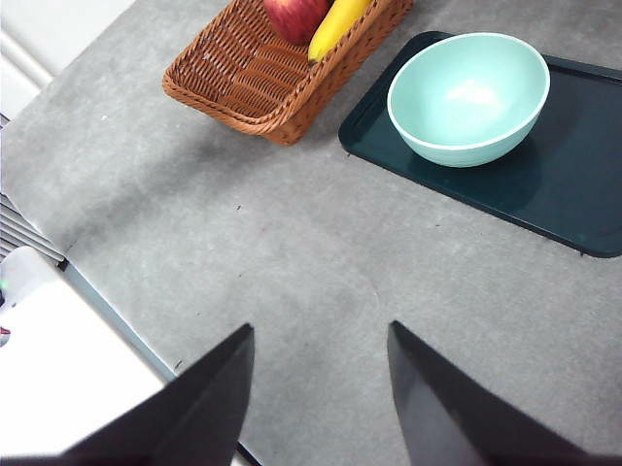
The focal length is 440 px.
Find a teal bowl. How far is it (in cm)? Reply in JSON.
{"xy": [467, 97], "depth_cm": 39.7}
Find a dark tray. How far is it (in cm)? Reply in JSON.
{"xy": [556, 186], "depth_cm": 33.8}
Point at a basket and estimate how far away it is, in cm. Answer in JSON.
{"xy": [238, 73], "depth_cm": 53.6}
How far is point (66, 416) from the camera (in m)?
0.393
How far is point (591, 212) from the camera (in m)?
0.319
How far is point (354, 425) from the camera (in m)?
0.308
